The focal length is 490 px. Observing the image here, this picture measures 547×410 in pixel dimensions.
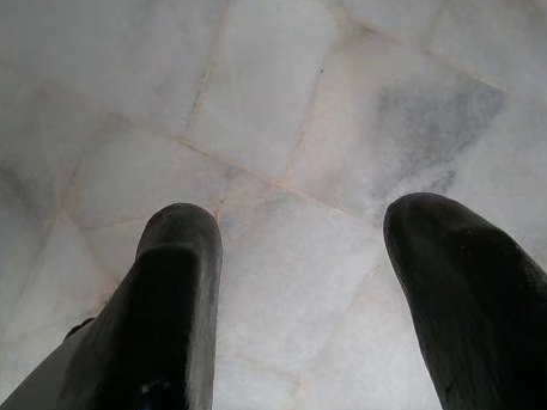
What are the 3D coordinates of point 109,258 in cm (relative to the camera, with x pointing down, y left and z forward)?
(7.0, 21.2, 61.6)

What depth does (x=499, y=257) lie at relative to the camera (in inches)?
2.82

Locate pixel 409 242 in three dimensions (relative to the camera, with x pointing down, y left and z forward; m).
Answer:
(0.007, -0.026, 0.093)

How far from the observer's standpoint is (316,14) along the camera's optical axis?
65.5cm

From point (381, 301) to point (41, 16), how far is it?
58.4cm

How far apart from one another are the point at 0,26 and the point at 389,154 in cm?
53.7

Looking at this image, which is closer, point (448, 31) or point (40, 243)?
point (40, 243)

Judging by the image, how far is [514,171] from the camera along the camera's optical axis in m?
0.686

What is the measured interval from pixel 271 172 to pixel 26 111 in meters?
0.325

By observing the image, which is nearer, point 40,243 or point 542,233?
point 40,243

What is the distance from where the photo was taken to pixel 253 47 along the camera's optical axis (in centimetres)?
64.3

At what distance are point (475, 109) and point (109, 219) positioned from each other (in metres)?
0.517

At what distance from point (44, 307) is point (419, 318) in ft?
2.023

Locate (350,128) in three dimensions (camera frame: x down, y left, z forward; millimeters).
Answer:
(-103, -102, 656)

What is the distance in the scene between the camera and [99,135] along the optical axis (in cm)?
61.6

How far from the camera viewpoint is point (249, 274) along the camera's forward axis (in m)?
0.636

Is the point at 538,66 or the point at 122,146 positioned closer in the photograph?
the point at 122,146

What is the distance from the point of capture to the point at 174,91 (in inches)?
24.75

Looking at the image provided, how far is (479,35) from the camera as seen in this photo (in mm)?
684

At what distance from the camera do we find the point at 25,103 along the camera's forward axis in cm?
60.6

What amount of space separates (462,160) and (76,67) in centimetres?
53.2
